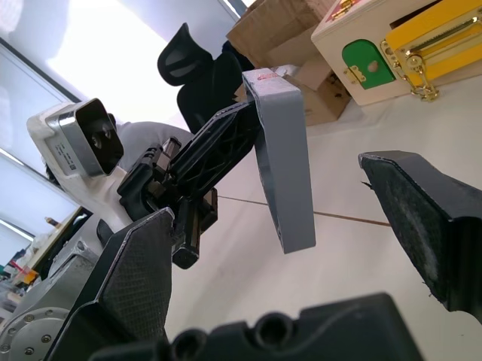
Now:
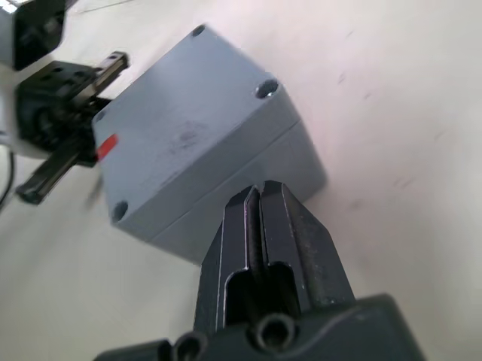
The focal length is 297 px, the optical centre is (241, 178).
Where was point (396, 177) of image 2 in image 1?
out of view
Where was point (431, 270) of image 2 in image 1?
out of view
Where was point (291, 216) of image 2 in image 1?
on the gripper
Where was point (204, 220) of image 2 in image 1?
out of view
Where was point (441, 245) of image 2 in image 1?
out of view
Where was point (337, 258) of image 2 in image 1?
on the gripper
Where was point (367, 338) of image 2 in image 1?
on the gripper
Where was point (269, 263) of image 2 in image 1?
on the gripper
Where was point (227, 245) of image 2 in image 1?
on the gripper
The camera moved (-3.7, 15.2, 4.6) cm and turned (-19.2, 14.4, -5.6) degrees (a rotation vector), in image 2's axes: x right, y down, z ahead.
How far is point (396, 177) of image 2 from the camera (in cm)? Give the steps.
In image 1: out of view, so can't triangulate
Depth ≈ 11.9 cm
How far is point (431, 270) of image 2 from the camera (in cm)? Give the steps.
In image 1: out of view, so can't triangulate
Depth ≈ 9.9 cm
